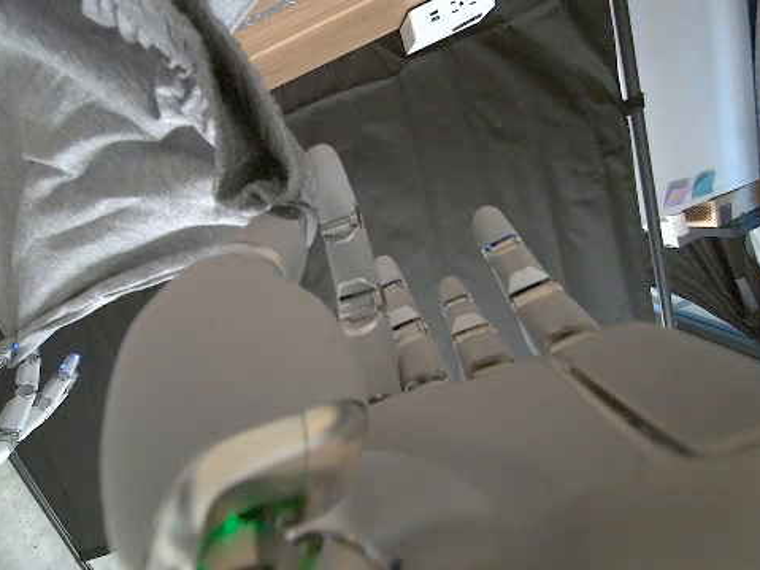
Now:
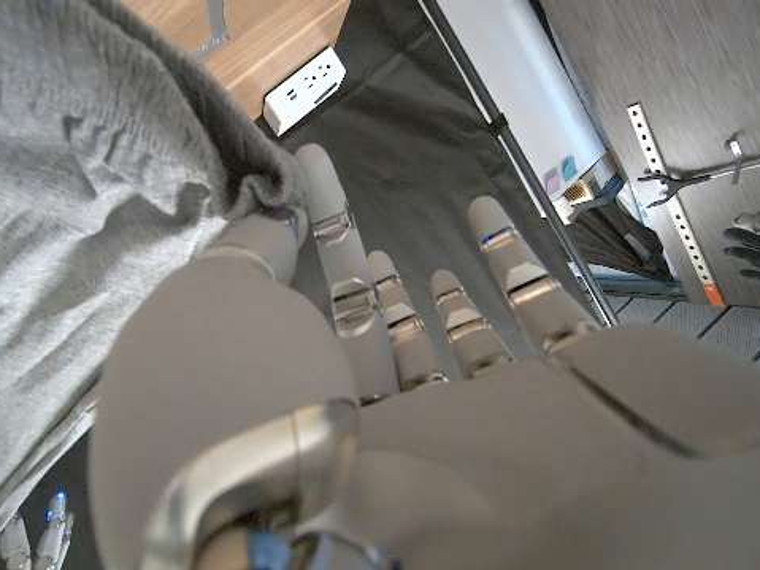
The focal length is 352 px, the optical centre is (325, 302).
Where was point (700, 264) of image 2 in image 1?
out of view
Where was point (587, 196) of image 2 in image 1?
[712, 221]
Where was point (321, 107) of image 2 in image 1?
[457, 35]
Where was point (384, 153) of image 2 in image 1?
[504, 101]
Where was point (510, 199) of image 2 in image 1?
[613, 187]
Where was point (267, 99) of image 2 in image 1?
[410, 13]
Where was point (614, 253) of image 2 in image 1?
[716, 294]
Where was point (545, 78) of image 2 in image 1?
[722, 71]
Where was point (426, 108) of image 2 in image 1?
[562, 66]
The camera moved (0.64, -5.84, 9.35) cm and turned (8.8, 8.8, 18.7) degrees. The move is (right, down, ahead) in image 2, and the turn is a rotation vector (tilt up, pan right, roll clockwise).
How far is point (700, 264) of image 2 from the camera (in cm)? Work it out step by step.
Match in image 1: out of view, so can't triangulate
Estimated depth ≈ 119.1 cm
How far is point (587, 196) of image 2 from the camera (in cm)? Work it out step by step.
Match in image 1: (712, 221)
Lens distortion: small, but non-square pixels can throw off triangulation
Estimated depth ≈ 126.7 cm
